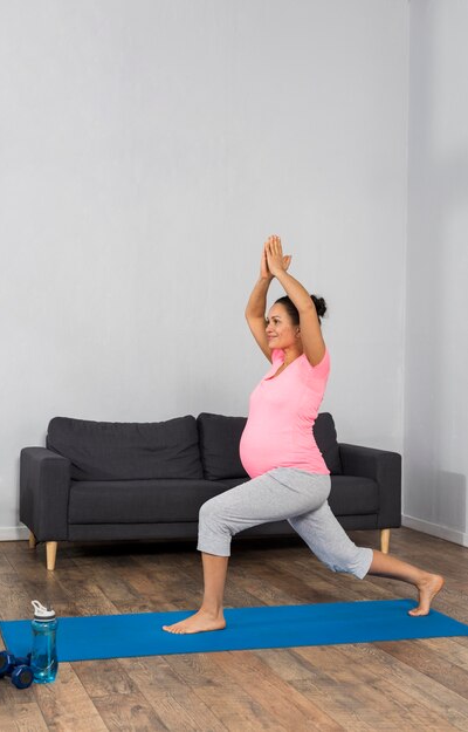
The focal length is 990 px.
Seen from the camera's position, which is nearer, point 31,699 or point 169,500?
point 31,699

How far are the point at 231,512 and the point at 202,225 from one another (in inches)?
114

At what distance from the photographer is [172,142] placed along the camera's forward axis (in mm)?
6104

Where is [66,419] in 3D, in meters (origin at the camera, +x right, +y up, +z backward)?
(-0.95, -0.30, -5.61)

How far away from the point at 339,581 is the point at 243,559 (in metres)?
0.78

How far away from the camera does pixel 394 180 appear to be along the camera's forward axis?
659cm

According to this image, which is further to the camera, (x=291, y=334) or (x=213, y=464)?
(x=213, y=464)

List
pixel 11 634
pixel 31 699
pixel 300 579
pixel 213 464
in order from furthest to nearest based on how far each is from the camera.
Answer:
pixel 213 464 → pixel 300 579 → pixel 11 634 → pixel 31 699

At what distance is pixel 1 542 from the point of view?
5679mm

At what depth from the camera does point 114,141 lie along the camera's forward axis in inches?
236

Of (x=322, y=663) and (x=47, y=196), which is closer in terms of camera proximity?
(x=322, y=663)

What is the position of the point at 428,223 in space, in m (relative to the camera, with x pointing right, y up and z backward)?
(1.24, 0.91, -6.34)

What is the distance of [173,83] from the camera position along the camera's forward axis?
6120 millimetres

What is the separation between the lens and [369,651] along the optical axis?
3470mm

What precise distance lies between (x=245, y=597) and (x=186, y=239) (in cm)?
257

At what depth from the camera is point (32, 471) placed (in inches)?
204

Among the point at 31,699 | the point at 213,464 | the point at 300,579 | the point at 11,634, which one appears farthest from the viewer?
the point at 213,464

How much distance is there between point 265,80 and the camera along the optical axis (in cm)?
631

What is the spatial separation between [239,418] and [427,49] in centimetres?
270

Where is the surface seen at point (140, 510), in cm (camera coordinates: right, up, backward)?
(-48, -74, -509)

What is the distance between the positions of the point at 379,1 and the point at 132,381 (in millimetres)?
3011

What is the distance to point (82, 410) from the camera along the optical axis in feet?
19.4

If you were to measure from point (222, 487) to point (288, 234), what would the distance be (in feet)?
6.14
